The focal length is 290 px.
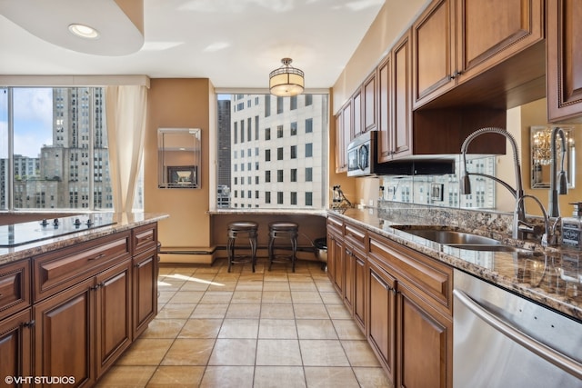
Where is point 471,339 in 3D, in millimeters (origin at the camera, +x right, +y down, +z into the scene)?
(583, 470, 926)

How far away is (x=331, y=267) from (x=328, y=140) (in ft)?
6.87

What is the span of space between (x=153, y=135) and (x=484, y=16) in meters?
4.08

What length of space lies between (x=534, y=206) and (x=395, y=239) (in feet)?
2.24

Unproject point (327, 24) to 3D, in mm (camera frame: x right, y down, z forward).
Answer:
(361, -1665, 2805)

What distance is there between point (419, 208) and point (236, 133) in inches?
122

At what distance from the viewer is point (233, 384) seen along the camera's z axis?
1.68m

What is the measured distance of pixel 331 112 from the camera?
4.46 m

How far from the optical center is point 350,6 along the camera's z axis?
2.54 meters

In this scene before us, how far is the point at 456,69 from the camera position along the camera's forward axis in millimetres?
1471

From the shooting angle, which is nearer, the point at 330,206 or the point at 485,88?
the point at 485,88

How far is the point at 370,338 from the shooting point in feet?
6.19

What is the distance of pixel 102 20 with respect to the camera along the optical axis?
2012mm

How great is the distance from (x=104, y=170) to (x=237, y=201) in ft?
6.79

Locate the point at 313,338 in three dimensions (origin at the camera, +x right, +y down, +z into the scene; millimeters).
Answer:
(170, 1104, 2188)

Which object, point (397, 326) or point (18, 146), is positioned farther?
point (18, 146)

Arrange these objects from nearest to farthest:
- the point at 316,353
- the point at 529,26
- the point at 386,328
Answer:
the point at 529,26, the point at 386,328, the point at 316,353

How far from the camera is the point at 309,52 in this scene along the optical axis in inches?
132

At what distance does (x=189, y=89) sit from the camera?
4148 millimetres

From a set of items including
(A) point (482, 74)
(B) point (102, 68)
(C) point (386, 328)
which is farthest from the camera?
(B) point (102, 68)

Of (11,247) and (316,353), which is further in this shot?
(316,353)

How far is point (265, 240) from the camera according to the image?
15.0 ft

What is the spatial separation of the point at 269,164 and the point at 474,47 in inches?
138
